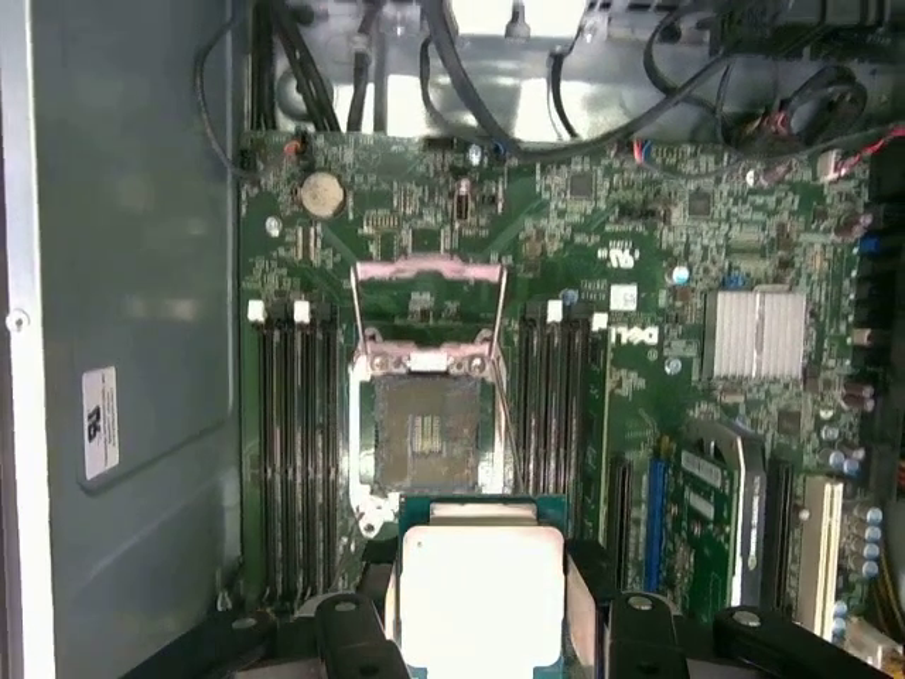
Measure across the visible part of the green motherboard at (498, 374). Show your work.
Actual size ≈ 29.9 cm
Edges: (242, 366), (841, 386)
Size in pixels = √((841 − 242)² + (386 − 366)²) = 599 px
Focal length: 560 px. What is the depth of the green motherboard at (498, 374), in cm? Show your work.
Depth = focal length × actual size ÷ size in pixels = 560 × 29.9 ÷ 599 = 28.0 cm
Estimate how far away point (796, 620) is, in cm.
28.8
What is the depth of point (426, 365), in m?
0.266
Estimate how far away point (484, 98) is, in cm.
27.8
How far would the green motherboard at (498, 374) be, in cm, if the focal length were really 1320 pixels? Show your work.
Depth = focal length × actual size ÷ size in pixels = 1320 × 29.9 ÷ 599 = 65.9 cm
